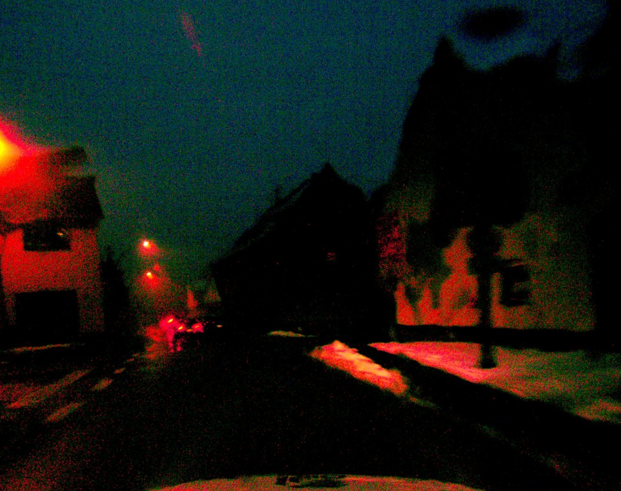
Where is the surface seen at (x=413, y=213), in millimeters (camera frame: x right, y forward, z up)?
(3905, 16777, 1162)

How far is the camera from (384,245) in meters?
16.3

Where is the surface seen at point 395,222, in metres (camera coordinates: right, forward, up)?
(3.02, 15.58, 0.77)

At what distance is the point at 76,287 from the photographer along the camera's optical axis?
2007 centimetres

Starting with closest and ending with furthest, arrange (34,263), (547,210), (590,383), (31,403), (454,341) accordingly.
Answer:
(590,383), (31,403), (547,210), (454,341), (34,263)

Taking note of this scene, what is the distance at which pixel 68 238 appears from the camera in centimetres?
2027

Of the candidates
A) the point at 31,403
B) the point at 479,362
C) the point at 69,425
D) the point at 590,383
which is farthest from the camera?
the point at 479,362

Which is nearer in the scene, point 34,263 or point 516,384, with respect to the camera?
point 516,384

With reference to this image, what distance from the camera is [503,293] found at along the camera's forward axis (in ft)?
42.5

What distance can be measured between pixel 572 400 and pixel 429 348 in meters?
5.76

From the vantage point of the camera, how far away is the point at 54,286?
19.6 meters

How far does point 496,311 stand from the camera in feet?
43.0

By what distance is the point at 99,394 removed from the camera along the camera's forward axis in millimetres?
8333

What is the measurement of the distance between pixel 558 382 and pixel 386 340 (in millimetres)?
9549

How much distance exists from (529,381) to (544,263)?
204 inches

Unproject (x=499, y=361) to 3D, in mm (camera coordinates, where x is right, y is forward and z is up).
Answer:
(4098, 9121, -2454)

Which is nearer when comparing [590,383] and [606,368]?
[590,383]

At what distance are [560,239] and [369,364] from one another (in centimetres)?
594

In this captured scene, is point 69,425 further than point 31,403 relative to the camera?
No

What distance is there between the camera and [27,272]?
756 inches

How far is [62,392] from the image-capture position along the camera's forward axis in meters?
8.91

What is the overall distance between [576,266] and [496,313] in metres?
2.74

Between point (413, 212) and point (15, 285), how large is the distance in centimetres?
1734
